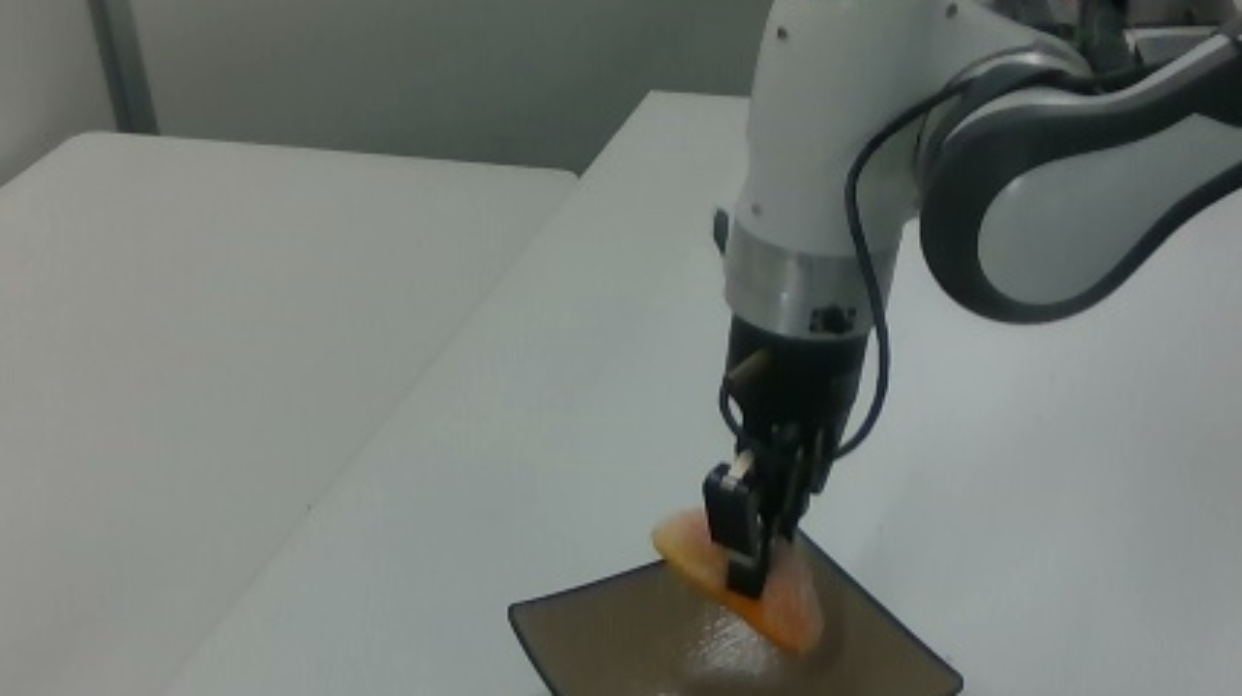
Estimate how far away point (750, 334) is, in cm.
93.9
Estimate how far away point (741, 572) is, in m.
1.029
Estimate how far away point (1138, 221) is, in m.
0.787
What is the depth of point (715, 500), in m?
0.972
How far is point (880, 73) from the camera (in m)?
0.837
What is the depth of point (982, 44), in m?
0.851
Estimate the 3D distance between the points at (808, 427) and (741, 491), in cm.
7.2
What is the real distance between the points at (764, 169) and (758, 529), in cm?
21.5
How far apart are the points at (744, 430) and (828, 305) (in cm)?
9.3
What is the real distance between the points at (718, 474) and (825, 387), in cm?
7.4
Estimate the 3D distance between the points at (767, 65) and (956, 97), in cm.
9.2
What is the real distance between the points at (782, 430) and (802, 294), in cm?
9.2
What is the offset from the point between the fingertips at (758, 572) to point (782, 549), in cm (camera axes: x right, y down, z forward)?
1.4, -1.4, 0.2
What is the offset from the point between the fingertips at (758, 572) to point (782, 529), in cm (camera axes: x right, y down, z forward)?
1.3, -2.6, -0.5
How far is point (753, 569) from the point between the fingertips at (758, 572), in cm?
3.1
